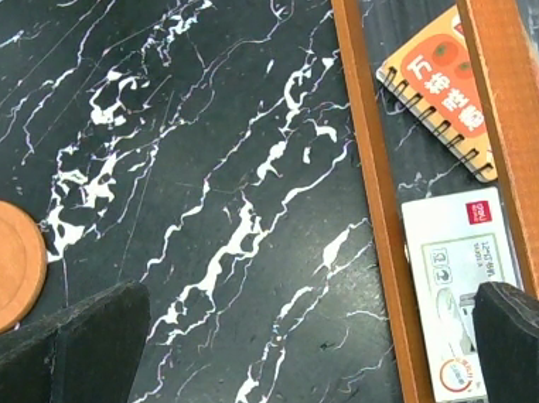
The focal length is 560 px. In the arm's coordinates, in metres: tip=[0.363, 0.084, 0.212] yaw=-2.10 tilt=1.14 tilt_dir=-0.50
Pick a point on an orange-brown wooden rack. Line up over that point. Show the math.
Orange-brown wooden rack: pixel (532, 188)
Where the gripper would land: (337, 337)
Offset right in the picture ≈ 0.073 m
Offset up in the picture ≈ 0.039 m
Picture right, in the arm's axes = (cos(yaw), sin(yaw)) = (cos(-2.10), sin(-2.10)) = (-0.505, -0.863)
Picture up, in the arm's axes = (-sin(yaw), cos(yaw)) = (0.863, -0.505)
Move = offset right * picture right + offset up * picture up = 0.073 * (-0.505, -0.863) + 0.039 * (0.863, -0.505) = (-0.003, -0.083) m
Target = tip + move = (0.363, 0.084) + (-0.003, -0.083) = (0.360, 0.001) m
Distance to move = sqrt((-0.003)^2 + (-0.083)^2) = 0.083 m
Already lined up (within 0.02 m)? 0.083 >= 0.02, so no
